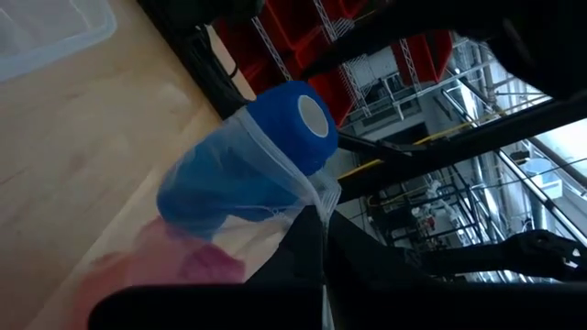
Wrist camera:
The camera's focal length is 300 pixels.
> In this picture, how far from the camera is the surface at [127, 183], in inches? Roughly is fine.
10 inches
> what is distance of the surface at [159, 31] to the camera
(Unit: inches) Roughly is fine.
15 inches
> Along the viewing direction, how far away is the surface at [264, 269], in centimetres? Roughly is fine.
6 centimetres
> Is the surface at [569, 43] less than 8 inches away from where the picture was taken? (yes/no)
yes
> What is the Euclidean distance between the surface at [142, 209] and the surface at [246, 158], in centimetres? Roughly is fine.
19 centimetres
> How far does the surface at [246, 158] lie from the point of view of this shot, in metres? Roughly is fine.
0.12 metres
